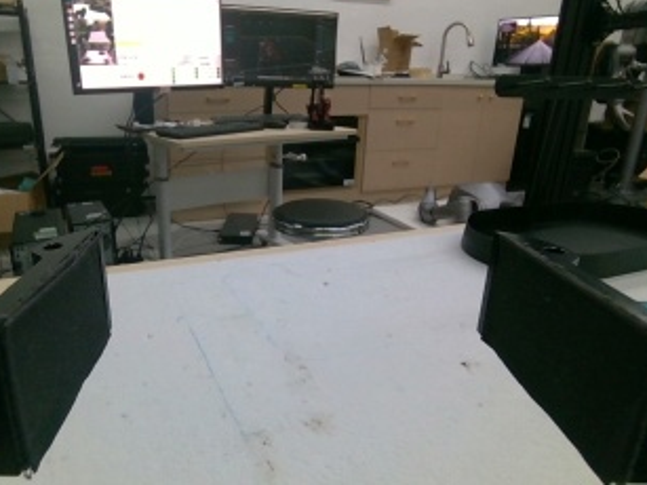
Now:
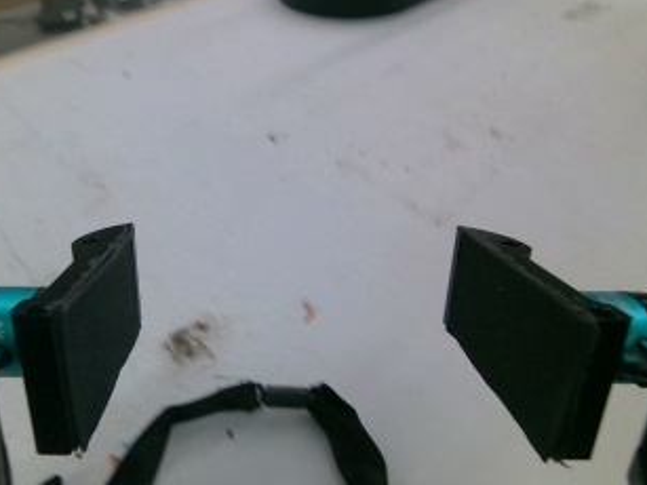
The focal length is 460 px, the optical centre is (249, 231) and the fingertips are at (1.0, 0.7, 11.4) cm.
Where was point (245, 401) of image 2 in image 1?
out of view
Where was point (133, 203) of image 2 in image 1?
[333, 390]
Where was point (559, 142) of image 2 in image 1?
out of view
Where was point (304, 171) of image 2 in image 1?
[502, 402]
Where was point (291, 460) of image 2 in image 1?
out of view
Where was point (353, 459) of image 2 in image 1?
out of view
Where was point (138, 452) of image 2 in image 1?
out of view
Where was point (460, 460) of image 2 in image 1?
out of view
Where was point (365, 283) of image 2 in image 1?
out of view
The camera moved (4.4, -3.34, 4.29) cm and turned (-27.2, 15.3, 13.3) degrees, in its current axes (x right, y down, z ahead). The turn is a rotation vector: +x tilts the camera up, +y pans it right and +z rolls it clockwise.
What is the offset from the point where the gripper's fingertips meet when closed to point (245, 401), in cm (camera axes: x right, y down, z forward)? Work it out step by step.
In image 1: out of view, so can't triangulate
Estimated depth ≈ 18.1 cm
Right of the camera = (x - centre x) × depth / focal length = (245 - 249) × 18.1 / 460 = -0.2 cm
Down from the camera = (y - centre y) × depth / focal length = (401 - 231) × 18.1 / 460 = 6.7 cm
From the fingertips = (right, down, depth) - fingertips = (-0.2, 6.7, 18.1) - (1.0, 0.7, 11.4) = (-1.2, 6.0, 6.7) cm
Between the fingers? no
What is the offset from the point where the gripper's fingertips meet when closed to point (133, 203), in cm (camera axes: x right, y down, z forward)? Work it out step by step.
In image 1: (333, 390)
Lens distortion: small
Corrected for the turn = (333, 390) rotated by (27.2, -15.3, -13.3) degrees = (214, 157)
Disparity in x = 214 - 133 = 81 px
Pixels from centre = 214 - 249 = -35 px
Depth = (focal length × move right - pixels from centre × move ahead) / disparity = (460 × 4.4 - (-35) × 4.29) / 81 = (2024 - (-150.15)) / 81 = 2174.15 / 81 = 26.8 cm
Right of the camera = (x - centre x) × depth / focal length = (133 - 249) × 26.8 / 460 = -6.8 cm
Down from the camera = (y - centre y) × depth / focal length = (203 - 231) × 26.8 / 460 = -1.6 cm
From the fingertips = (right, down, depth) - fingertips = (-6.8, -1.6, 26.8) - (1.0, 0.7, 11.4) = (-7.8, -2.3, 15.4) cm
Between the fingers? no
